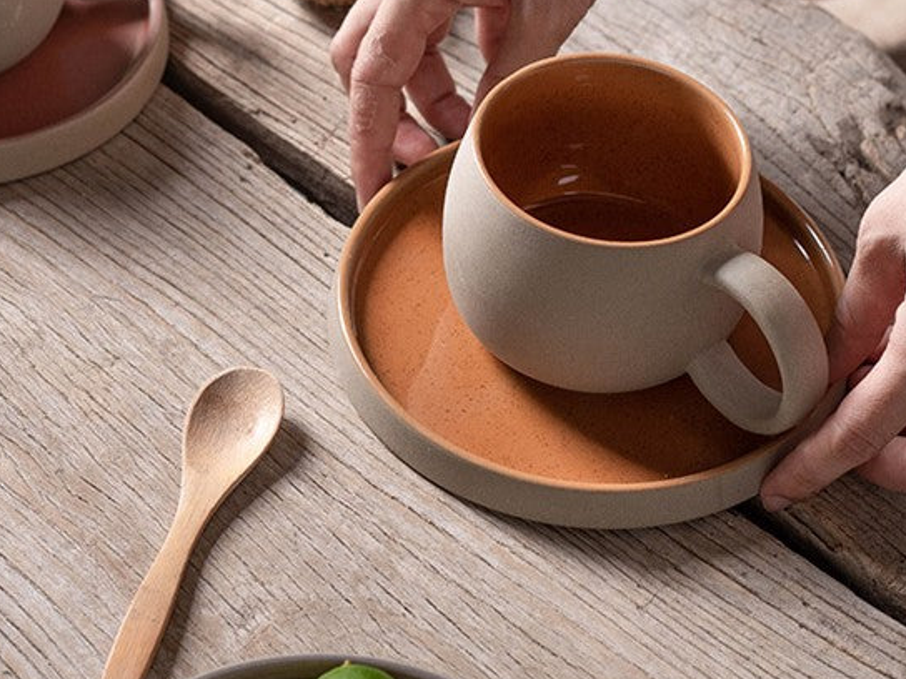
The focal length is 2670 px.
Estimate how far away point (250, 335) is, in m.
0.839
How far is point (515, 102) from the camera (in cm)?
80.6
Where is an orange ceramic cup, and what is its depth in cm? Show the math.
Position in the image: (623, 240)
Opposite edges: (483, 104), (803, 416)
Apparent size = √((803 − 483)² + (416 − 104)²) = 447 px
Real size ≈ 13.2 cm
Distance = focal length × real size / apparent size = 2670 × 13.2 / 447 = 78.8 cm
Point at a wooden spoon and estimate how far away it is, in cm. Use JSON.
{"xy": [202, 488], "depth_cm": 78.9}
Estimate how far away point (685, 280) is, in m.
0.764
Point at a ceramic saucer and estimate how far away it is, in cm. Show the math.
Position in the image: (528, 416)
Opposite edges: (338, 332), (788, 446)
Apparent size = √((788 − 338)² + (446 − 332)²) = 464 px
Real size ≈ 14.0 cm
Distance = focal length × real size / apparent size = 2670 × 14.0 / 464 = 80.6 cm
